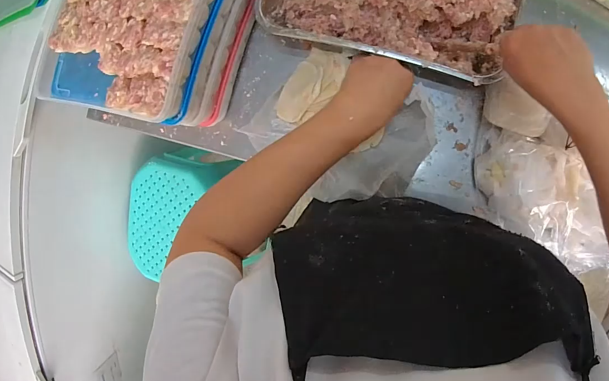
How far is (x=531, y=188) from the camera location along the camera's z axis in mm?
362

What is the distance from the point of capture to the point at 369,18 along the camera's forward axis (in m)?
0.411

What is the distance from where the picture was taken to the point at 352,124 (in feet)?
1.104

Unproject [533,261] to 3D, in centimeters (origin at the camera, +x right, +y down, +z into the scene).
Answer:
(16.4, 5.1, 20.4)

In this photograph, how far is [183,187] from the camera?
2.599 feet

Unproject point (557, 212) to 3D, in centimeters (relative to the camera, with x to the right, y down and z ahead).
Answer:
(32.2, 2.5, 35.3)

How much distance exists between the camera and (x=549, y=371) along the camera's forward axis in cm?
15.2

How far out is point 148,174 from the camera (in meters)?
0.809

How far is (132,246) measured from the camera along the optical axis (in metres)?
0.846

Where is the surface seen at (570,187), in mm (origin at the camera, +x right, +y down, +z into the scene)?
(351, -11, 358)

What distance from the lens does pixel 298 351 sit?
0.613 feet

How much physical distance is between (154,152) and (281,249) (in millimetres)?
726

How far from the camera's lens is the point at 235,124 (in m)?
0.503

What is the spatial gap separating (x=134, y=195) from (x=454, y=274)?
2.740ft
